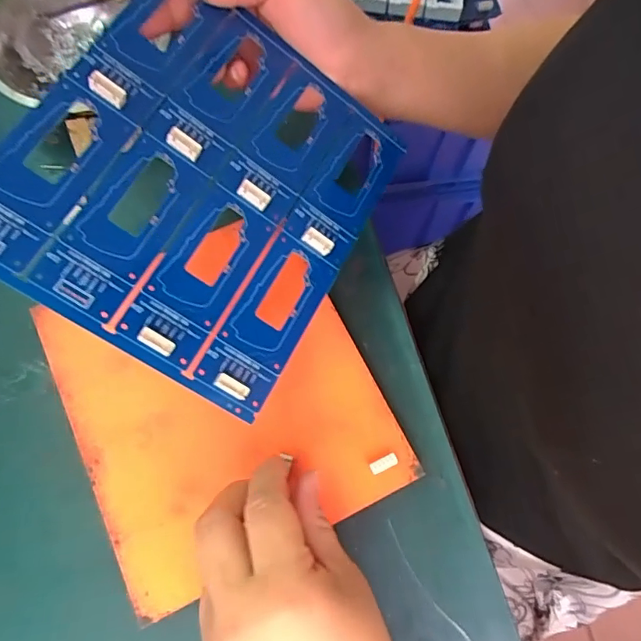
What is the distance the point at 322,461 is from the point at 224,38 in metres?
0.232

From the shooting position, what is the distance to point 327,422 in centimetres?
28.2

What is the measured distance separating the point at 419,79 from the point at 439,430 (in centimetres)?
22.3

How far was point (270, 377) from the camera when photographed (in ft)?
0.821

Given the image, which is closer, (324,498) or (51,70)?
(324,498)

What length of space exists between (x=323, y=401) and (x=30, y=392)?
0.179 m

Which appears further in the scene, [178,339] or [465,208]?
[465,208]

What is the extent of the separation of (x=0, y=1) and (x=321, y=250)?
0.986 ft

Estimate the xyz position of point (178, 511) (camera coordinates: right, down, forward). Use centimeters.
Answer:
(-7.6, 10.2, 26.6)

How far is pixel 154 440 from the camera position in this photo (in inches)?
10.90

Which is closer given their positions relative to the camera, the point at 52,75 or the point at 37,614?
the point at 37,614

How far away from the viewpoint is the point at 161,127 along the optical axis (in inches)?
9.71

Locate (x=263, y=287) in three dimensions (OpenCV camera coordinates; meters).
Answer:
(-0.029, -0.017, 0.256)

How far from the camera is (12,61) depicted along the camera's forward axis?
365 millimetres

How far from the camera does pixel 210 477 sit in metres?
0.272

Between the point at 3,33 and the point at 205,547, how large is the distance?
37.5cm

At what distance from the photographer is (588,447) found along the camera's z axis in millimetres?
164

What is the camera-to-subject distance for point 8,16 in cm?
35.9

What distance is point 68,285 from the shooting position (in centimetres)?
22.1

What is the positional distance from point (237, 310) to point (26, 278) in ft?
0.300

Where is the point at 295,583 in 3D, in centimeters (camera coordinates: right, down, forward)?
(-1.0, 10.1, 19.0)

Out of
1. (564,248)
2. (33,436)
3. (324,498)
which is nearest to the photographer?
(564,248)

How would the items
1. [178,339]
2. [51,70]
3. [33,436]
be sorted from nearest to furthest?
[178,339]
[33,436]
[51,70]
